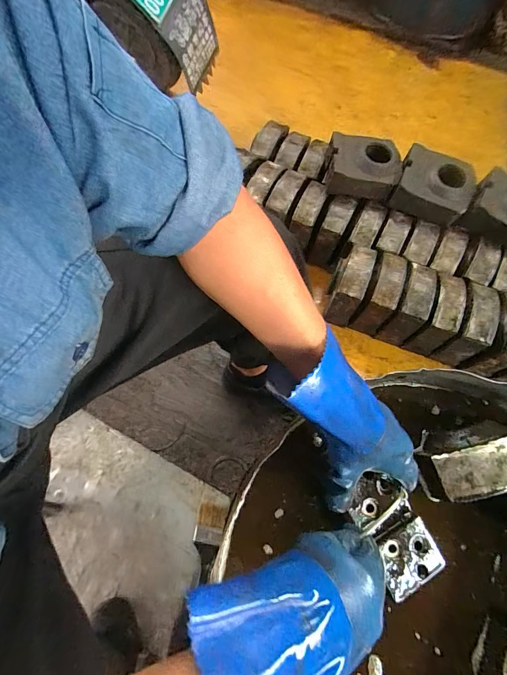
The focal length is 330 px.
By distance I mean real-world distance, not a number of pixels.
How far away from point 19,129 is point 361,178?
86.6 cm

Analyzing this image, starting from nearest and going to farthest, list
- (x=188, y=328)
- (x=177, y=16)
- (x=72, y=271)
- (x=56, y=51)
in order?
(x=56, y=51)
(x=72, y=271)
(x=188, y=328)
(x=177, y=16)

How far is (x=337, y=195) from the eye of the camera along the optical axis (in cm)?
92.1

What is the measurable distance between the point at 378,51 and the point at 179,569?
2.127m

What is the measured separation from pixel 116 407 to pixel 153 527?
11.24 inches

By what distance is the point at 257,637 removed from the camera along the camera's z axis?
0.693 ft

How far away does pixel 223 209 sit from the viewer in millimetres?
272

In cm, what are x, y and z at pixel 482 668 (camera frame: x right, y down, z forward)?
(26.9, 38.7, 39.0)

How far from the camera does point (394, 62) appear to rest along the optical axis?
1478mm

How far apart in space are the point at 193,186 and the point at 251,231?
0.065 meters

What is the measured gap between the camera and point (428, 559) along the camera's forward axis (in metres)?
0.381

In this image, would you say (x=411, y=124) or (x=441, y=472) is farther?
(x=411, y=124)

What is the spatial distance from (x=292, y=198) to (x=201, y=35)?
0.729 meters

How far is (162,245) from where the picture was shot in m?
0.288

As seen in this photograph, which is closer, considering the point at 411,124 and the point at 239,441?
the point at 239,441

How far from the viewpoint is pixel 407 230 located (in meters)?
0.879

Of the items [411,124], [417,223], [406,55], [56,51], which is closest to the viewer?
[56,51]

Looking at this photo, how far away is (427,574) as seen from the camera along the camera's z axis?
0.378 m

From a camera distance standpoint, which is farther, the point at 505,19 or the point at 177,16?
the point at 505,19

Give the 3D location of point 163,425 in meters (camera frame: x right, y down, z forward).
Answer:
(-0.216, 0.212, 0.802)

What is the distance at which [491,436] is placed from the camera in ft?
1.452

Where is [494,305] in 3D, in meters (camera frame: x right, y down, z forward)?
(0.581, -0.078, 0.803)

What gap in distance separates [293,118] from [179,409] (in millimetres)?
1276
